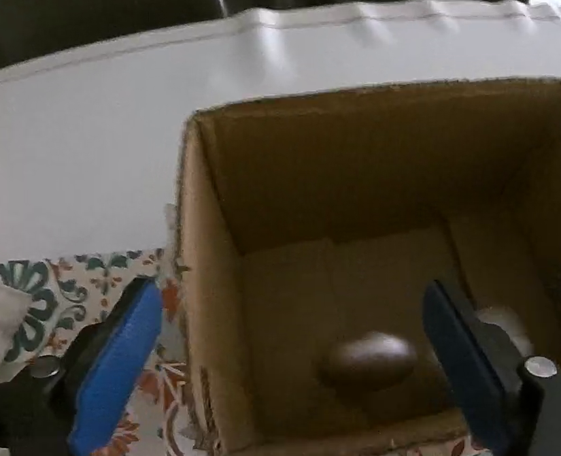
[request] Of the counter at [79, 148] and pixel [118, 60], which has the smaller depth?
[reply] counter at [79, 148]
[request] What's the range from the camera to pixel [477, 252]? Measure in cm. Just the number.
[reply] 29.2
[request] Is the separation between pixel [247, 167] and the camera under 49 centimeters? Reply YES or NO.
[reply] YES
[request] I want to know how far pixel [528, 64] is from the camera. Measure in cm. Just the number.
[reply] 40.0
